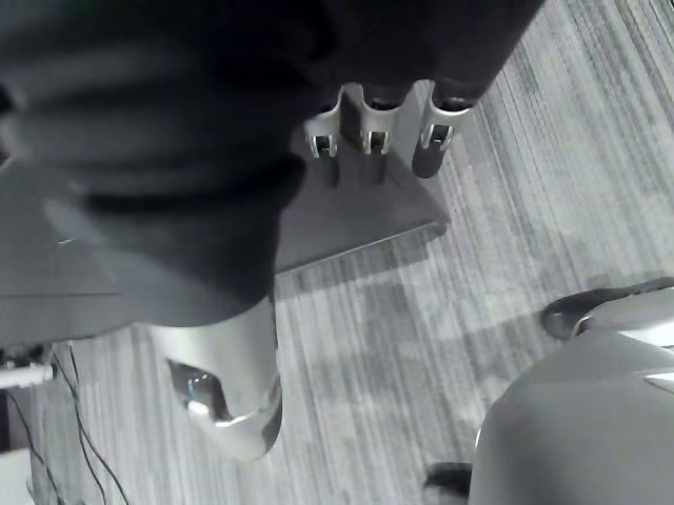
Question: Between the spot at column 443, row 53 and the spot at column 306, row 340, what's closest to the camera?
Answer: the spot at column 443, row 53

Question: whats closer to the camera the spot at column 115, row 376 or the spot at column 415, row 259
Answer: the spot at column 415, row 259

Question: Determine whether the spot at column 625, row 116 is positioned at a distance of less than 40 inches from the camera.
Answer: yes

